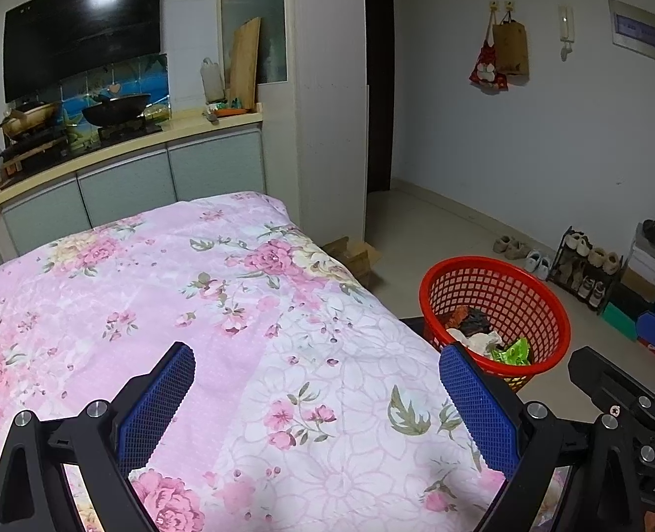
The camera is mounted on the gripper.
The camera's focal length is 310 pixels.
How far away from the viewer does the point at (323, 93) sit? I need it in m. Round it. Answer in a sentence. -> The camera is 0.92 meters from the point at (323, 93).
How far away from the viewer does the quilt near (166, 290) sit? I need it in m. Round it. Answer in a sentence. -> The camera is 0.32 meters from the quilt near (166, 290).
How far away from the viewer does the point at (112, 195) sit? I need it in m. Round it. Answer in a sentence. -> The camera is 0.89 meters from the point at (112, 195).
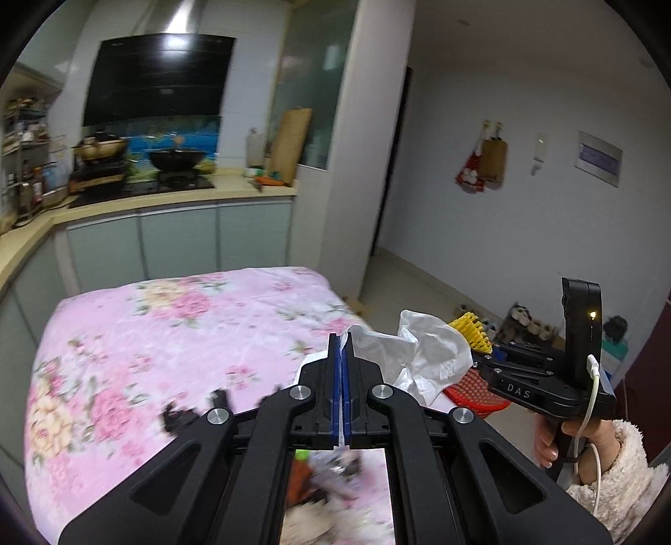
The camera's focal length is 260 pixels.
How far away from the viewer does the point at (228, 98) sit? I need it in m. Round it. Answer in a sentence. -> The camera is 1.20 meters from the point at (228, 98).
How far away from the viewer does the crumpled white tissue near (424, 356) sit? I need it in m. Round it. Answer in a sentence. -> The camera is 0.15 meters from the crumpled white tissue near (424, 356).
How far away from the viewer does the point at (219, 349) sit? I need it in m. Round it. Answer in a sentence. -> The camera is 0.38 meters from the point at (219, 349).
